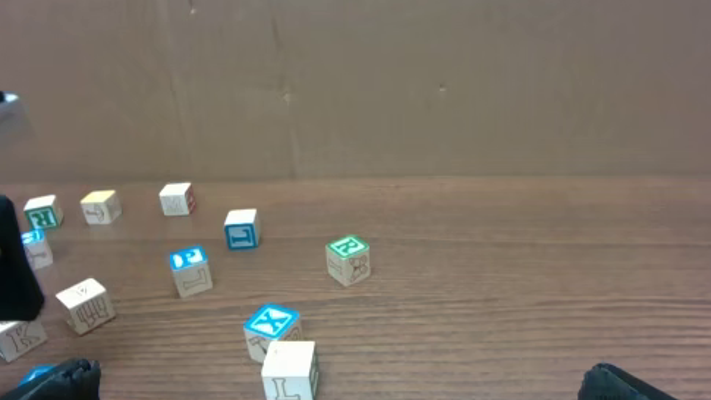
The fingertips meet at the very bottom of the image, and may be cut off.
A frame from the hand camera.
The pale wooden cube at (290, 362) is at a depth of 302 mm.
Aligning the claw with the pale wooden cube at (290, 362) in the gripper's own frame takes 41 mm left and 142 mm down.
